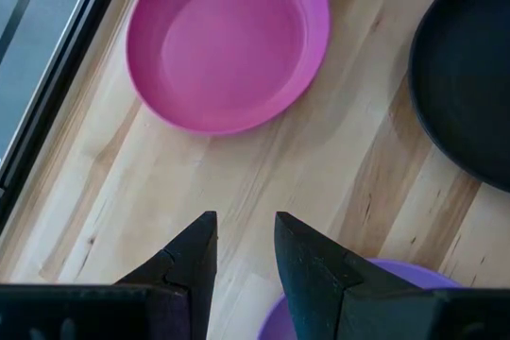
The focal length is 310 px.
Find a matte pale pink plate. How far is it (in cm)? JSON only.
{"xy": [225, 55], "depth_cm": 30.5}
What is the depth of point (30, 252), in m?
0.342
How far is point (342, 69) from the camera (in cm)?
28.0
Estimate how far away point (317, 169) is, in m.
0.276
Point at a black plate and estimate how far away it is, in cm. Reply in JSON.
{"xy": [467, 48], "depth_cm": 24.9}
